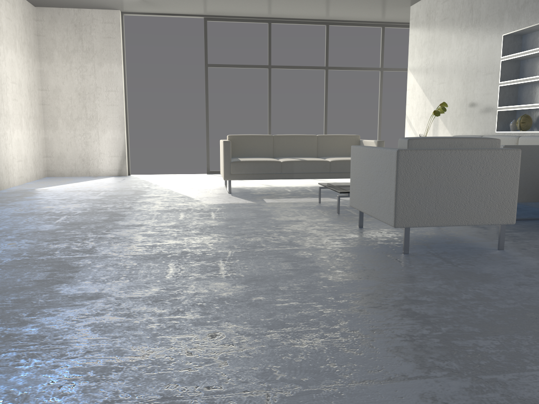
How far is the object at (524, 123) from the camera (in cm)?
463.4
